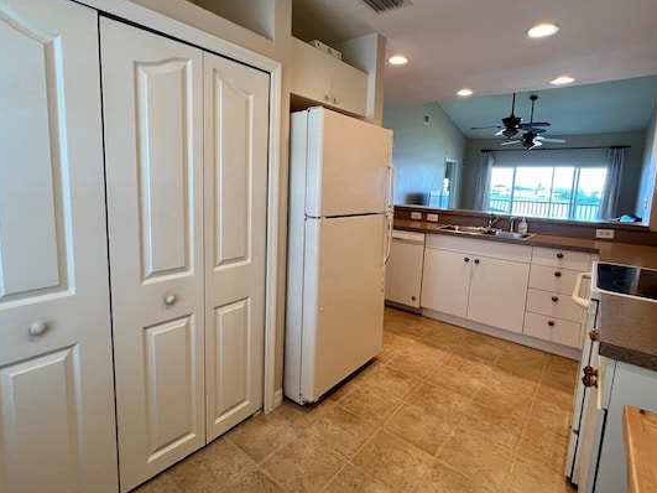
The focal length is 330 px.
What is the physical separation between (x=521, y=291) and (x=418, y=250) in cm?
92

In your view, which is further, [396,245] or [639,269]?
[396,245]

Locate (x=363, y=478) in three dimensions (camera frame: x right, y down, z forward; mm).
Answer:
(156, 1045, 1582)

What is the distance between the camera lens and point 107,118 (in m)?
1.12

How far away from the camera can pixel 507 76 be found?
293 cm

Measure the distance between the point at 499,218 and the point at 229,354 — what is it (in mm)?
2948

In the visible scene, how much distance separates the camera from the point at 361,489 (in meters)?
1.53

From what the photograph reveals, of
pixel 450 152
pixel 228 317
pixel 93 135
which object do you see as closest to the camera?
pixel 93 135

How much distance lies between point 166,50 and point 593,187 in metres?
9.38

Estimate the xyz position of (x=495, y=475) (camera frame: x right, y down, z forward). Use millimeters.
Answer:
(776, 1056, 1634)

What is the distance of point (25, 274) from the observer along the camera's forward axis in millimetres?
1029

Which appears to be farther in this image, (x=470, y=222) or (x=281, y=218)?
(x=470, y=222)

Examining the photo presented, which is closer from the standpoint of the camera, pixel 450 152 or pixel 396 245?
pixel 396 245

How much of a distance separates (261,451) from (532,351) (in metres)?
2.33

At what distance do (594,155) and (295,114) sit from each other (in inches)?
337

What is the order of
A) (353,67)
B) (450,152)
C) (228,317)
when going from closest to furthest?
1. (228,317)
2. (353,67)
3. (450,152)

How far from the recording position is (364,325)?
230 cm

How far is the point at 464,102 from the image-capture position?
22.0ft

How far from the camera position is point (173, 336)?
4.74 feet

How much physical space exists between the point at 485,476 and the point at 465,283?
1.71 m

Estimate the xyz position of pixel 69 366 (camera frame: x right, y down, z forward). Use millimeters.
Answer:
(-894, 409, 1170)

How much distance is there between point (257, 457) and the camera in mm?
1659

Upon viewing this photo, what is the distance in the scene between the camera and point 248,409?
6.15 ft
